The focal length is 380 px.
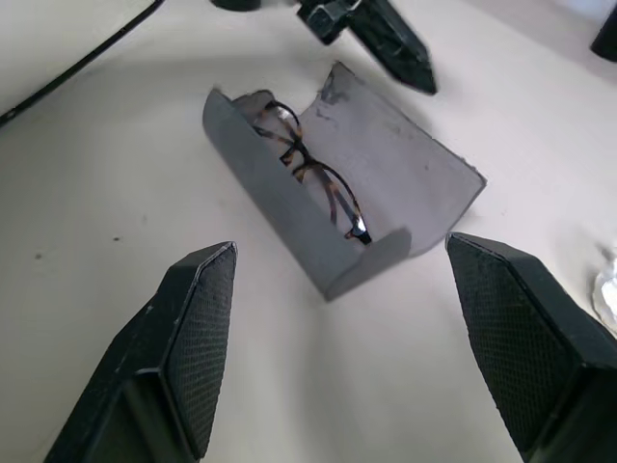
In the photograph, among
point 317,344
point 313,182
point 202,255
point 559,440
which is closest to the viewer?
point 559,440

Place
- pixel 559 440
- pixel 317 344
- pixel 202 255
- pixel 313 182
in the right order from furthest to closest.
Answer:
pixel 313 182 > pixel 317 344 > pixel 202 255 > pixel 559 440

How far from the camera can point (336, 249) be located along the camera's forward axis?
7.19 inches

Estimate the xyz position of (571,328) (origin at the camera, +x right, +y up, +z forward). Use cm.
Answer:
(4.2, -1.5, 6.0)

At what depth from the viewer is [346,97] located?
28.9 cm

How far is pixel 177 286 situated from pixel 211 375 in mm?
20

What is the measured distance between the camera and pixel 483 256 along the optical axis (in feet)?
0.27

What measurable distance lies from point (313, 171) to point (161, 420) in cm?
21.0

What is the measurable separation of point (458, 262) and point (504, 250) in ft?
0.06

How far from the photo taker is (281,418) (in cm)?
15.1

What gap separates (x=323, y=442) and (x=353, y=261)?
7.6 cm

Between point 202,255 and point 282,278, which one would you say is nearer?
point 202,255

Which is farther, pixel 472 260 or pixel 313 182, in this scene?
pixel 313 182

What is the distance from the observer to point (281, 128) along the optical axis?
27.9cm

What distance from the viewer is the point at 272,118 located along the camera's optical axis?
283 millimetres

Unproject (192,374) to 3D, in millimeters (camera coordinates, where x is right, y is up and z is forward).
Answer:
(-20, -25, 67)

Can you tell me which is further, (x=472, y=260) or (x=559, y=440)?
(x=472, y=260)

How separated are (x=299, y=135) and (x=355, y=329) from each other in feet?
0.50

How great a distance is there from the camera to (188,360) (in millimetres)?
66

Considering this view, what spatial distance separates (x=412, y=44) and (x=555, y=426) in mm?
247

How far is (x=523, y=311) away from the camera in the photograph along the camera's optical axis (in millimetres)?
68

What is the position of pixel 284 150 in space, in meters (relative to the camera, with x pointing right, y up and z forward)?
(-0.013, 0.055, 0.265)

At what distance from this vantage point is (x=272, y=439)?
0.14 metres
